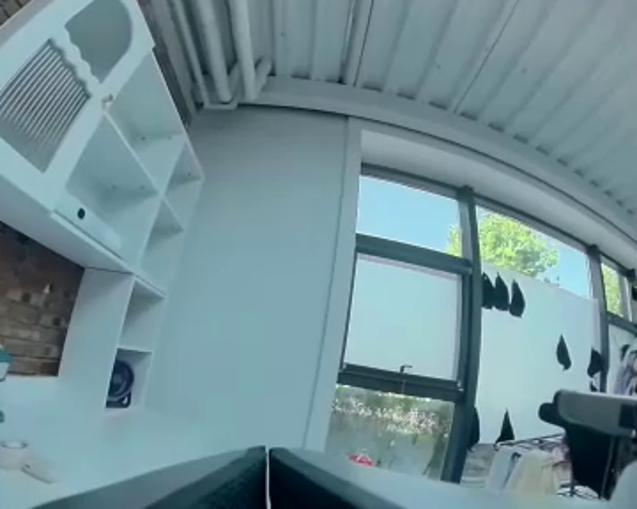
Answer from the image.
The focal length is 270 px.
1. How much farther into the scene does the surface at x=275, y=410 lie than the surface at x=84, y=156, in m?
0.38
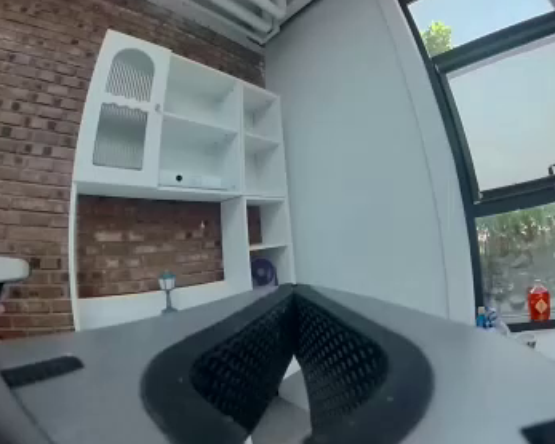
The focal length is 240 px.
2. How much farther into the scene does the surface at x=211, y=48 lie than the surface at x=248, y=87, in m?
0.22
